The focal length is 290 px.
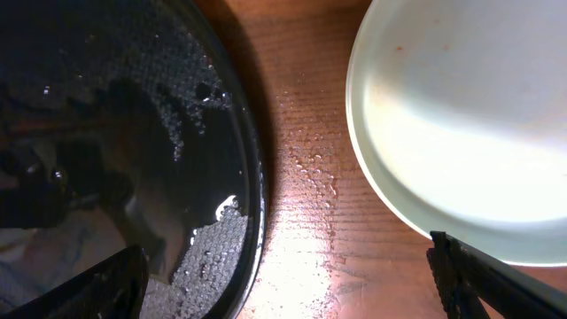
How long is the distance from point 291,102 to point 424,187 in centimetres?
9.8

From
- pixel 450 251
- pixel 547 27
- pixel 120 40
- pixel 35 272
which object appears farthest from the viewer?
pixel 35 272

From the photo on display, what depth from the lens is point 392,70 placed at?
0.542 ft

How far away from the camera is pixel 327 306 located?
8.32 inches

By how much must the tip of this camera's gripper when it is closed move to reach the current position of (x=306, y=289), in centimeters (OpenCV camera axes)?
(1.9, 6.2, 11.7)

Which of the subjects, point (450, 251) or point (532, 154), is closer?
point (450, 251)

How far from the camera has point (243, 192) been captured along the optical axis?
19.8 cm

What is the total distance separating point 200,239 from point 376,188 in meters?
0.13

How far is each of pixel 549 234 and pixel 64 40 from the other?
33.3 centimetres

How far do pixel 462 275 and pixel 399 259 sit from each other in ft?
0.41

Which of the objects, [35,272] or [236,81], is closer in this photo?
[236,81]

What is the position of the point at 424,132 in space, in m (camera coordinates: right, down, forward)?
(0.086, -0.015, 0.171)

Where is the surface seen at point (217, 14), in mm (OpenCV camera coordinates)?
(-41, -92, 183)

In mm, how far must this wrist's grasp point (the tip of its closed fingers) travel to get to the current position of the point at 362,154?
92

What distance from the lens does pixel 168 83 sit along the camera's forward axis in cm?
19.2

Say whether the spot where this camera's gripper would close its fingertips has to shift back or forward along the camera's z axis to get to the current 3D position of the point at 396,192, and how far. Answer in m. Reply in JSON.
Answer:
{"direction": "forward", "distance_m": 0.077}

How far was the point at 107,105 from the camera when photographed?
20.4cm

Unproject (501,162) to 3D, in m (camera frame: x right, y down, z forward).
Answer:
(0.130, 0.003, 0.168)

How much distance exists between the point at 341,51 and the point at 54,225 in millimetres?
261

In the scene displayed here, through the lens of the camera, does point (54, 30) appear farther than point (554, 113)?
Yes

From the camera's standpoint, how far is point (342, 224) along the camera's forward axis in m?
0.20

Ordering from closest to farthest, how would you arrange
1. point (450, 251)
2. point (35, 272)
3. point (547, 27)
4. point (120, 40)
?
point (450, 251) < point (547, 27) < point (120, 40) < point (35, 272)

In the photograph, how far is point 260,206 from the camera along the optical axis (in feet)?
0.64

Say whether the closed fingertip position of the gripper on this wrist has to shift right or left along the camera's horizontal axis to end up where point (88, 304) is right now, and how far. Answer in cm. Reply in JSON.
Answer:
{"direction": "left", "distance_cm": 4.6}

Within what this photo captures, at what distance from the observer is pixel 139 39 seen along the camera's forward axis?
189mm

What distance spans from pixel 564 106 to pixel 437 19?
85 mm

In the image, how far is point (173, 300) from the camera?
23.0 centimetres
